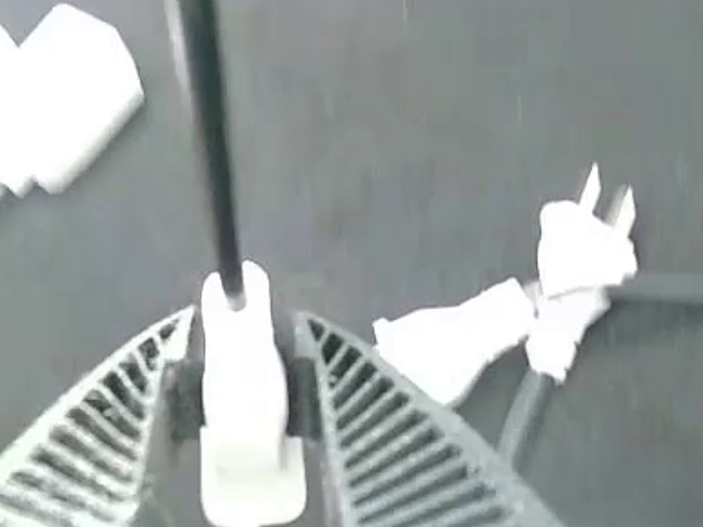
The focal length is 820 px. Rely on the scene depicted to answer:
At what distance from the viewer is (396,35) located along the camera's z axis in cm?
27.8

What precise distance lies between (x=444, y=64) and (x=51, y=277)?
0.143 metres

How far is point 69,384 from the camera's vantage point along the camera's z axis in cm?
23.5

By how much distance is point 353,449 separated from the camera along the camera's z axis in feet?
0.333

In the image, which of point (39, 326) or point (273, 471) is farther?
point (39, 326)

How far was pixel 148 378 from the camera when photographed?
111 mm

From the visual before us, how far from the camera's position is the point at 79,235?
26.0 cm

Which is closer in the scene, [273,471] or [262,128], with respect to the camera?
[273,471]

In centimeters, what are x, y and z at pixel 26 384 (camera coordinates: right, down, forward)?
(-9.5, 3.5, 23.8)

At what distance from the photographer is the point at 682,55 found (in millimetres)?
258

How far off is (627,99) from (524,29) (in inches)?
1.65

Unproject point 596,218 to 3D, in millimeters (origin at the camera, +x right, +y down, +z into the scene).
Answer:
(68, -13, 235)

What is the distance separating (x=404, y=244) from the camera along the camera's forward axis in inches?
9.49

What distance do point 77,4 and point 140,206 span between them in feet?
0.338

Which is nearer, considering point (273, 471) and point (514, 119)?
point (273, 471)

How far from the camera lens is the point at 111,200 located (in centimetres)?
26.4

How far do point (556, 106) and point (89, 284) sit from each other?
154mm

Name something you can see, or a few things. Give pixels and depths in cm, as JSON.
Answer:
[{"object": "held plug", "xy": [240, 440], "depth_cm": 11.9}]
